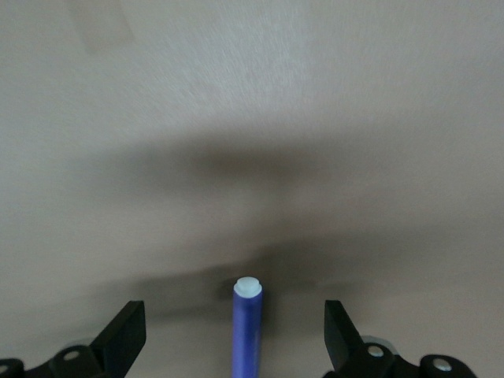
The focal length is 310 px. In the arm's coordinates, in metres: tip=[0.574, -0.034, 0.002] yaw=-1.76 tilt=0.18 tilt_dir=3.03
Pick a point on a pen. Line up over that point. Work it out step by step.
Pen: pixel (246, 330)
Where the gripper would land: (235, 307)
Gap right in the image: about 0.007 m
Gap up in the image: about -0.013 m
Image right, in the arm's axes = (cos(yaw), sin(yaw)) = (cos(-1.76), sin(-1.76)) = (-0.188, -0.982)
Image up, in the arm's axes = (-sin(yaw), cos(yaw)) = (0.982, -0.188)
Move = gap right * image right + gap up * image up = 0.007 * (-0.188, -0.982) + (-0.013) * (0.982, -0.188) = (-0.014, -0.004) m
Target = tip + move = (0.574, -0.034) + (-0.014, -0.004) = (0.560, -0.038) m
Length of the move = sqrt((-0.014)^2 + (-0.004)^2) = 0.015 m
Lined up before moving (within 0.02 m)? 0.015 < 0.02, so yes
